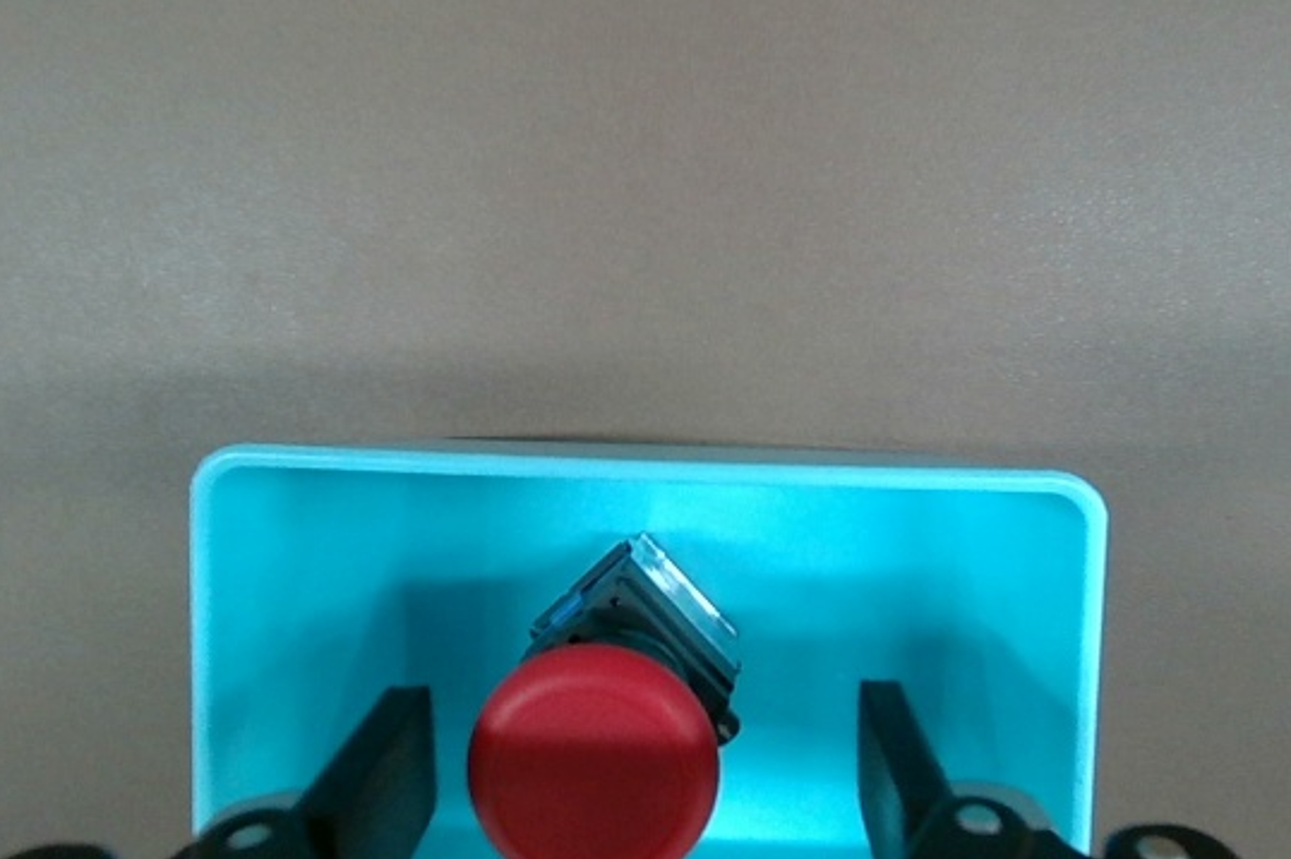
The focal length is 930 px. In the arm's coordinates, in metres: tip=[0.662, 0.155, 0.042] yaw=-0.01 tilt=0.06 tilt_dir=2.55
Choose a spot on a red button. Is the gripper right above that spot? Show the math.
Red button: at (593, 771)
Spot straight below the gripper: (647, 721)
Error right in the image ≈ -0.004 m
Error up in the image ≈ 0.004 m
Image right, in the arm's axes = (cos(yaw), sin(yaw)) = (cos(-0.01), sin(-0.01)) = (1.000, -0.010)
Image up, in the arm's axes = (-sin(yaw), cos(yaw)) = (0.010, 1.000)
Move = error right · image right + error up · image up = -0.004 · (1.000, -0.010) + 0.004 · (0.010, 1.000) = (-0.004, 0.004) m
Goal = tip + move = (0.662, 0.155) + (-0.004, 0.004) = (0.658, 0.159) m
Length of the move = √((-0.004)² + 0.004²) = 0.006 m
Lined up (within 0.02 m)? 0.006 < 0.02, so yes
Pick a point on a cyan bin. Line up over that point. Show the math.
Cyan bin: at (293, 577)
Spot straight below the gripper: (647, 721)
Error right in the image ≈ -0.064 m
Error up in the image ≈ 0.025 m
Image right, in the arm's axes = (cos(yaw), sin(yaw)) = (cos(-0.01), sin(-0.01)) = (1.000, -0.010)
Image up, in the arm's axes = (-sin(yaw), cos(yaw)) = (0.010, 1.000)
Move = error right · image right + error up · image up = -0.064 · (1.000, -0.010) + 0.025 · (0.010, 1.000) = (-0.064, 0.026) m
Goal = tip + move = (0.662, 0.155) + (-0.064, 0.026) = (0.598, 0.181) m
Length of the move = √((-0.064)² + 0.026²) = 0.069 m
Already lined up (within 0.02 m)? 0.069 ≥ 0.02, so no
